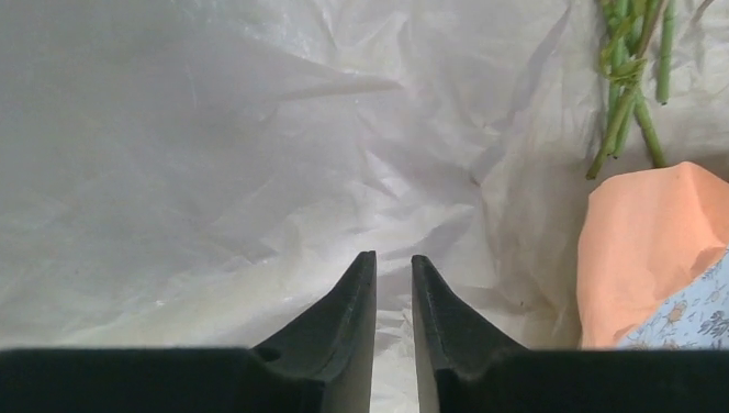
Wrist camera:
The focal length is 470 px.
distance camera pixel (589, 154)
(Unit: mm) 224 mm from the camera.
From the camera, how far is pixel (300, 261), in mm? It's about 173 mm away.
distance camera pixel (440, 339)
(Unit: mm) Somewhere near 80 mm.
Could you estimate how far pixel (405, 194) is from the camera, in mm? That's 185 mm.
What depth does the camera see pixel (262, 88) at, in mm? Roughly 153 mm from the viewpoint.
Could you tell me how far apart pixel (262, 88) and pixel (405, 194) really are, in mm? ~67 mm
